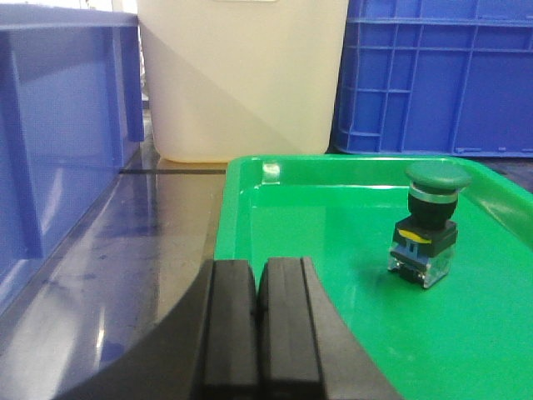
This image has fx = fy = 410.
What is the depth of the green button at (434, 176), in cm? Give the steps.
Actual size ≈ 3.6 cm
Opposite edges: (408, 176), (470, 176)
Size in the image = 470 − 408 = 62 px
Distance = focal length × actual size / size in the image = 410 × 3.6 / 62 = 23.8 cm
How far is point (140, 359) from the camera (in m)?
0.070
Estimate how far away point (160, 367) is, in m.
0.068
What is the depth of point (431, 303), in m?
0.254
